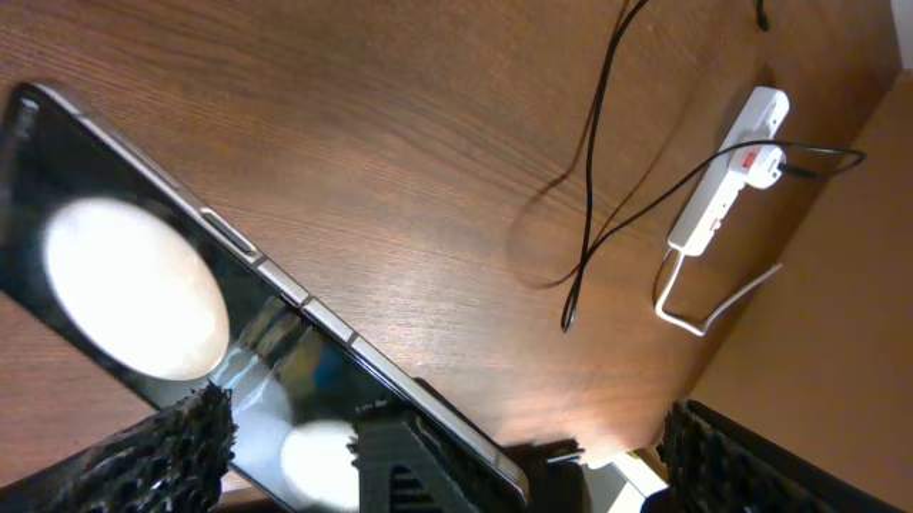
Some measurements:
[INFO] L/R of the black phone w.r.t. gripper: left
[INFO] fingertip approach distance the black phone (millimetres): 35
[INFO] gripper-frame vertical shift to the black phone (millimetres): 25 up
